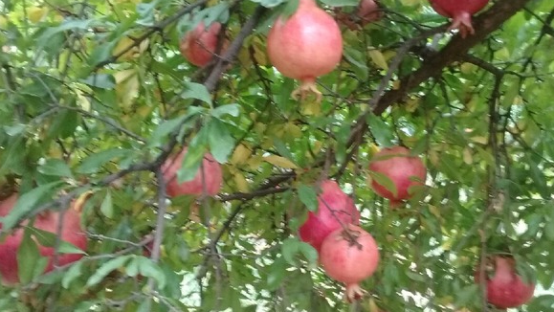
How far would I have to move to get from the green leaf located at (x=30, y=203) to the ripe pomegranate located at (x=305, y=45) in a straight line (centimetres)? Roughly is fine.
It comes to 32 cm.
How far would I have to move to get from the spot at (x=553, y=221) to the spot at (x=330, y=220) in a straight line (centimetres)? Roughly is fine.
It comes to 31 cm.
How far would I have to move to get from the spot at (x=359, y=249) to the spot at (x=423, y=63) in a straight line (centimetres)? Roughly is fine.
It comes to 42 cm.
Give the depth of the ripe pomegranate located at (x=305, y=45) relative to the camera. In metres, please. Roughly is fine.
It's roughly 0.93 m from the lens.
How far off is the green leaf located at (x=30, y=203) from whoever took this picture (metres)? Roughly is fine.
The green leaf located at (x=30, y=203) sits about 0.88 m away.
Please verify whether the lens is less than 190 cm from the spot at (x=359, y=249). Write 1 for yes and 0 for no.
1
